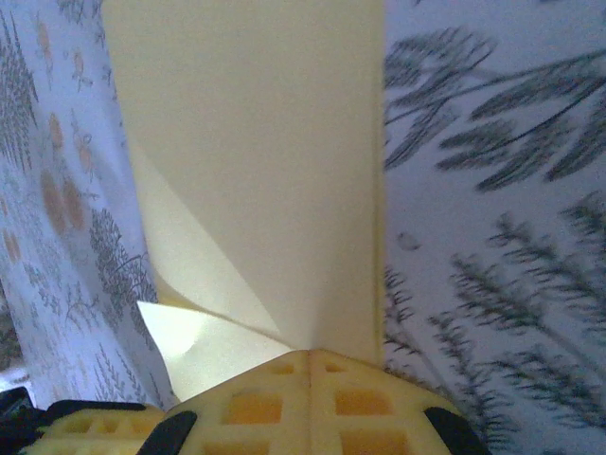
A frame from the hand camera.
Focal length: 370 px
Distance, pixel 495,292 to pixel 277,408, in meters? Round it. Tell me briefly.

It comes to 0.05 m.

What's the distance to pixel 359,336 from the camera position, in meters? Round it. Tell me briefly.

Roughly 0.08 m.

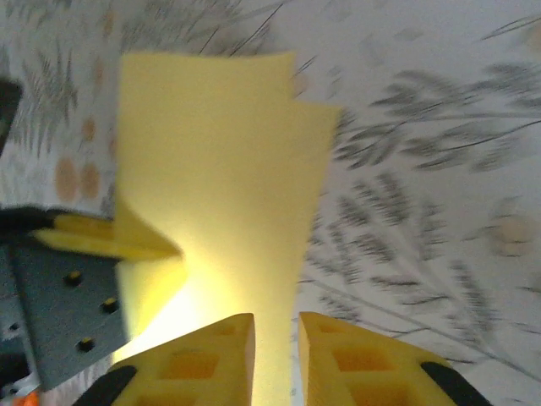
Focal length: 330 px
Distance, pixel 432,136 to pixel 118,62, in meters? Round it. Tell me briefly.

It comes to 0.21 m.

What's the distance to pixel 432,136 from the camera position, in meters? Round it. Tell me briefly.

Roughly 0.12 m.

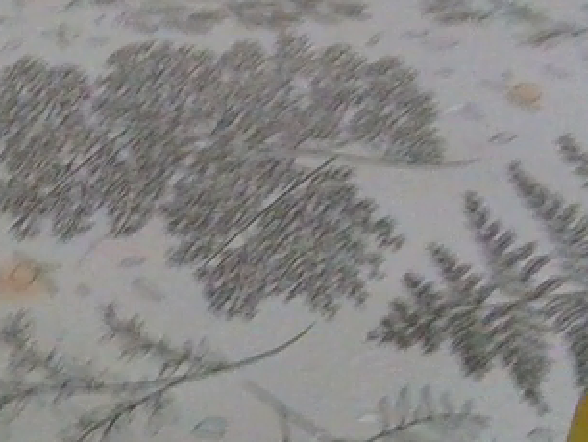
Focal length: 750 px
Distance, pixel 489,356 to pixel 296,333, in meters? Round it. Tell me briefly.

It comes to 0.04 m.

What's the distance to pixel 302,321 from the camera position, in meters? Round it. Tell me briefly.

Roughly 0.19 m.

